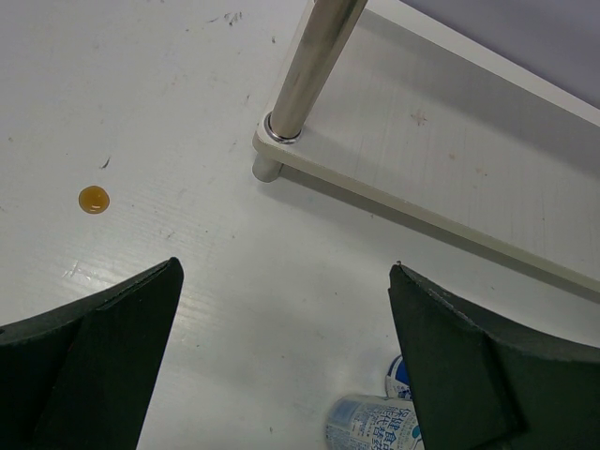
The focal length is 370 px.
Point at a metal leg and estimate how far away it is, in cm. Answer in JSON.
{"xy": [265, 169], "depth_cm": 31.6}
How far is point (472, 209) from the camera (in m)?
0.307
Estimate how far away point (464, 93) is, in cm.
35.7
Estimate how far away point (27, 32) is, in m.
0.314
